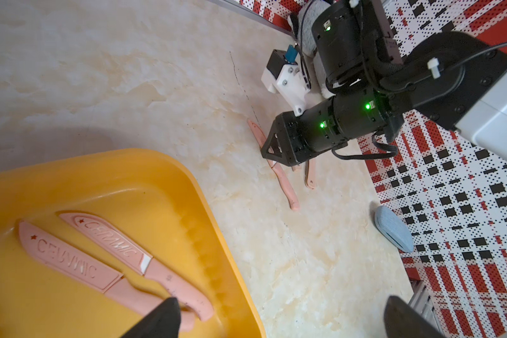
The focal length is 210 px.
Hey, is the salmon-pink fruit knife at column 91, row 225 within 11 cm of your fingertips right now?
No
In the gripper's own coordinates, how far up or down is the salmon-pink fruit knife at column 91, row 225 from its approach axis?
3.5 cm down
